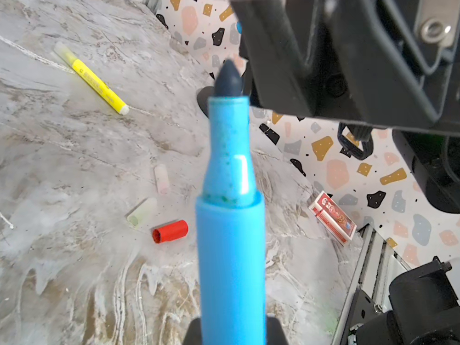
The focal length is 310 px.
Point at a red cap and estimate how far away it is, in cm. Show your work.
Location: (170, 232)
Edge pixels: (153, 238), (187, 226)
Size in pixels = sqrt((187 - 153)^2 + (238 - 226)^2) = 36 px
Real size: about 3.9 cm
Depth = focal length * real size / size in pixels = 310 * 3.9 / 36 = 33.6 cm
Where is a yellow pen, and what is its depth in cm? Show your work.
Location: (63, 51)
Edge pixels: (55, 44), (127, 113)
Size in pixels = sqrt((127 - 55)^2 + (113 - 44)^2) = 100 px
Real size: about 14.9 cm
Depth = focal length * real size / size in pixels = 310 * 14.9 / 100 = 46.2 cm
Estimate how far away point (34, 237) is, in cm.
26.7
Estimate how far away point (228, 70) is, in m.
0.056
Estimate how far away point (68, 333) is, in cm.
23.7
